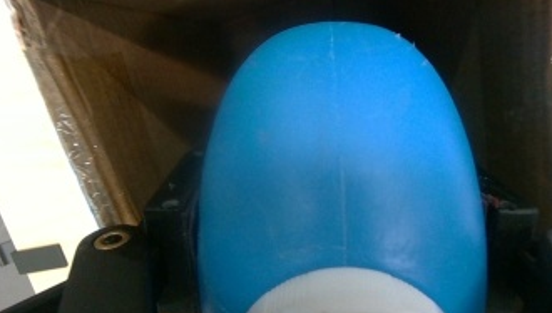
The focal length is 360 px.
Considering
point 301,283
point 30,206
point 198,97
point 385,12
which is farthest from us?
point 30,206

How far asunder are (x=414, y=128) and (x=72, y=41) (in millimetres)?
76

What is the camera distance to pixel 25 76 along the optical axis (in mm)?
261

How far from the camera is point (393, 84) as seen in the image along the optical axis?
7.4 centimetres

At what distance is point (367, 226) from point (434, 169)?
0.018 meters

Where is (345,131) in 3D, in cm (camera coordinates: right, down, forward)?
(1.3, -0.5, 6.9)

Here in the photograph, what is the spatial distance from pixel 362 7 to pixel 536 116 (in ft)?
0.493

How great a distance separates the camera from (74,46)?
3.18 inches

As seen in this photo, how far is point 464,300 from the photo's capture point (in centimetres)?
6.6

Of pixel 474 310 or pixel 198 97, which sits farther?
pixel 198 97

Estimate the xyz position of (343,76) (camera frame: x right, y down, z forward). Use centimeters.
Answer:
(1.4, -1.6, 7.4)

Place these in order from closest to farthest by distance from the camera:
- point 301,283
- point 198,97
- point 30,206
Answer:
point 301,283
point 198,97
point 30,206

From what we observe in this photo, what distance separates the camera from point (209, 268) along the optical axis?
2.81 inches

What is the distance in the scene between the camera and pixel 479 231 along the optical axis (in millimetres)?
71

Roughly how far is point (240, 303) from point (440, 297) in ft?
0.118

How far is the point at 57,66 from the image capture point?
7.5 cm

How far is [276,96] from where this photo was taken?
74 mm

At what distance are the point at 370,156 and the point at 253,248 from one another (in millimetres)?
28

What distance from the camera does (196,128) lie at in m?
0.146

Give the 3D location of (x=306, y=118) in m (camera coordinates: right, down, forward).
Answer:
(0.006, -0.008, 0.071)

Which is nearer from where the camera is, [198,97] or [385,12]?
[198,97]

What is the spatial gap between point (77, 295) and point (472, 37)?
0.106m

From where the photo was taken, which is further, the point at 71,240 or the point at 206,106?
the point at 71,240
